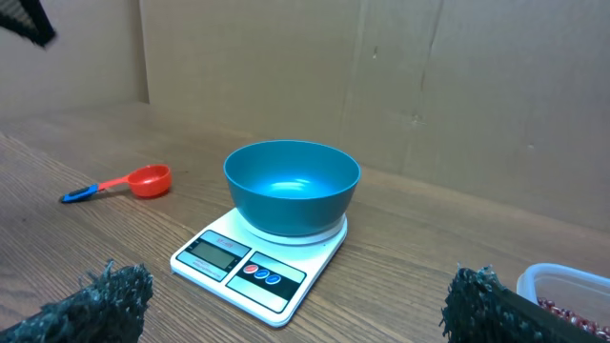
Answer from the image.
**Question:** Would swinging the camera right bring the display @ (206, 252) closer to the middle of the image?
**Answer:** no

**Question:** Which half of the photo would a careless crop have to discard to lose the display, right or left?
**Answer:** left

